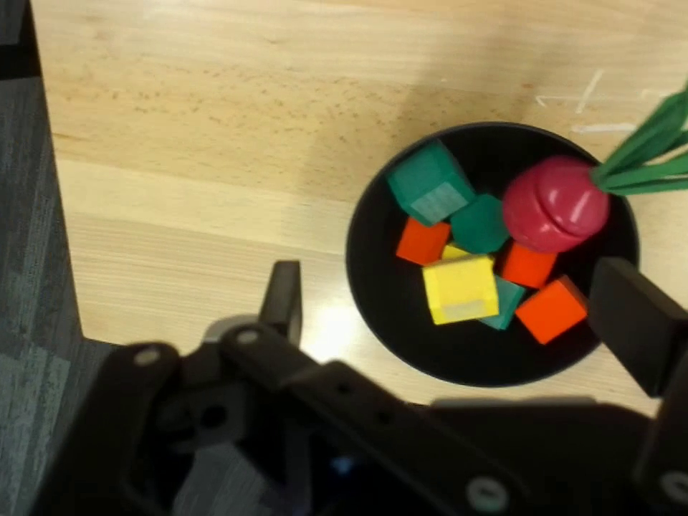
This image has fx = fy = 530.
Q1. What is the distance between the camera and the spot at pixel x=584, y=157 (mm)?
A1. ~277 mm

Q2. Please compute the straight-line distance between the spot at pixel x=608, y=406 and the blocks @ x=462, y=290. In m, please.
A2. ~0.221 m

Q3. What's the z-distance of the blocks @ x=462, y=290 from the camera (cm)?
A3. ~31.3 cm

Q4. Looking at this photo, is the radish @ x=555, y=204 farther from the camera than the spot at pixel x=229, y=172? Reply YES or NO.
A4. NO

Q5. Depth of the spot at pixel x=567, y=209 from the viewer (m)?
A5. ~0.272 m

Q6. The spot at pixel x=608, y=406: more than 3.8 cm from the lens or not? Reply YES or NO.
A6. YES

